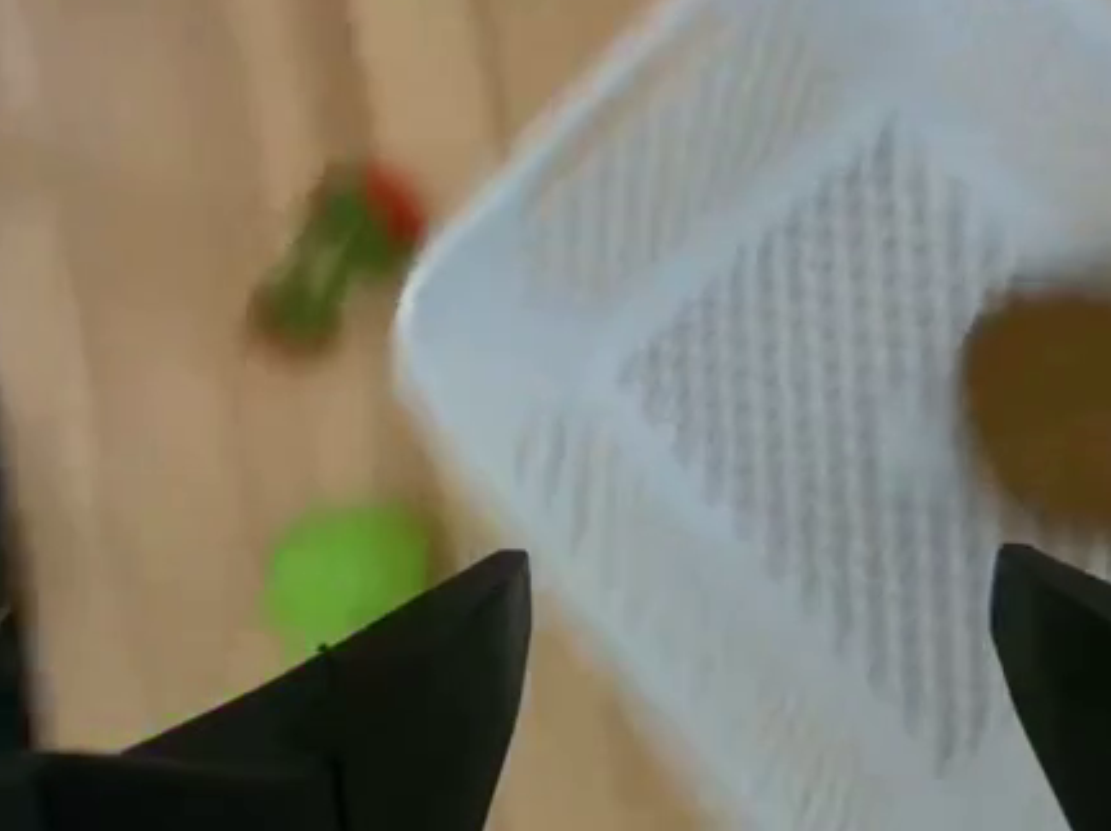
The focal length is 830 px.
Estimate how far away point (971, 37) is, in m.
0.220
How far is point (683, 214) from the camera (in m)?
0.238
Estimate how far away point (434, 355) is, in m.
0.268
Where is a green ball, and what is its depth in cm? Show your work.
Pixel: (352, 552)
Opposite edges: (268, 610), (421, 521)
Size in pixels = sqrt((421 - 268)^2 + (610 - 521)^2) = 177 px
Actual size: about 5.2 cm
Depth = focal length * actual size / size in pixels = 830 * 5.2 / 177 = 24.4 cm
